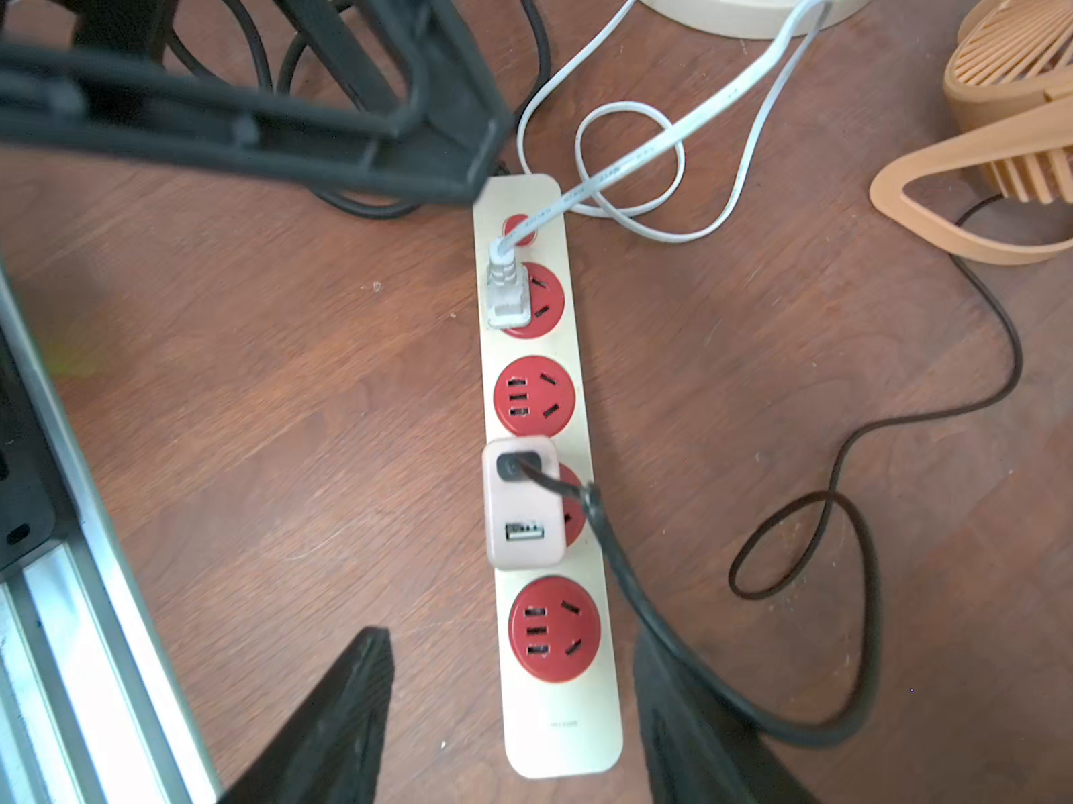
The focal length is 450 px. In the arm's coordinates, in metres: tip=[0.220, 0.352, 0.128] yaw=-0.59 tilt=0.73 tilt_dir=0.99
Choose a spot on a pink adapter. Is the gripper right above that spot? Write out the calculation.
Pink adapter: at (522, 513)
Going straight down, the gripper lands at: (518, 594)
Offset right in the image ≈ 0.000 m
Offset up in the image ≈ 0.028 m
Image right, in the arm's axes = (cos(yaw), sin(yaw)) = (cos(-0.59), sin(-0.59)) = (0.831, -0.556)
Image up, in the arm's axes = (-sin(yaw), cos(yaw)) = (0.556, 0.831)
Move = offset right · image right + offset up · image up = 0.000 · (0.831, -0.556) + 0.028 · (0.556, 0.831) = (0.016, 0.023) m
Target = tip + move = (0.220, 0.352) + (0.016, 0.023) = (0.236, 0.375) m
Length of the move = √(0.016² + 0.023²) = 0.028 m
Lined up (within 0.02 m)? 0.028 ≥ 0.02, so no
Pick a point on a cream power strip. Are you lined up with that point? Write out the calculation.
Cream power strip: at (564, 739)
Going straight down, the gripper lands at: (518, 594)
Offset right in the image ≈ 0.019 m
Offset up in the image ≈ -0.048 m
Image right, in the arm's axes = (cos(yaw), sin(yaw)) = (cos(-0.59), sin(-0.59)) = (0.831, -0.556)
Image up, in the arm's axes = (-sin(yaw), cos(yaw)) = (0.556, 0.831)
Move = offset right · image right + offset up · image up = 0.019 · (0.831, -0.556) + (-0.048) · (0.556, 0.831) = (-0.011, -0.050) m
Target = tip + move = (0.220, 0.352) + (-0.011, -0.050) = (0.209, 0.302) m
Length of the move = √((-0.011)² + (-0.050)²) = 0.051 m
Lined up (within 0.02 m)? 0.051 ≥ 0.02, so no
